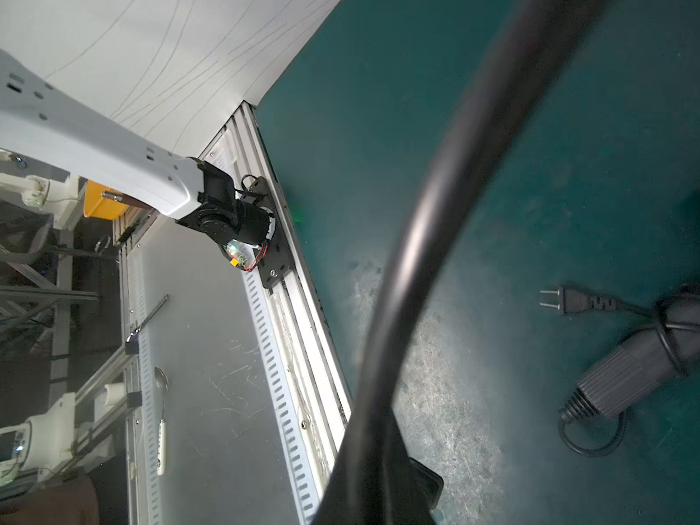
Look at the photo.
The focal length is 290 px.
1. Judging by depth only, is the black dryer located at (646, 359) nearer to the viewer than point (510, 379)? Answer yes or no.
Yes
